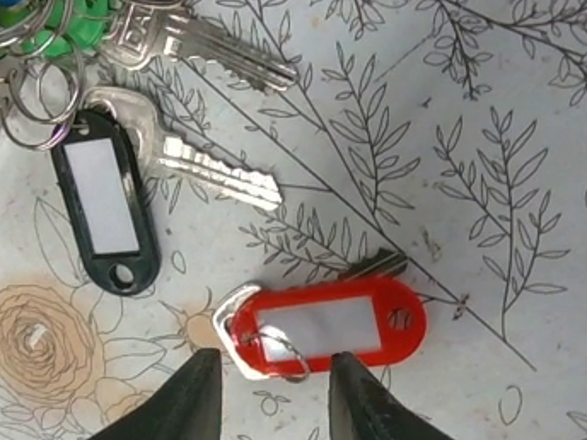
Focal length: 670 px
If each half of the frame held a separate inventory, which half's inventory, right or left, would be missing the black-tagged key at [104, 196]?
Right.
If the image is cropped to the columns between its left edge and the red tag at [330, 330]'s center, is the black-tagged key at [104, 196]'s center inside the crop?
Yes.
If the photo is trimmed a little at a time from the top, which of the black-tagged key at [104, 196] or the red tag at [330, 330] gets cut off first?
The black-tagged key.
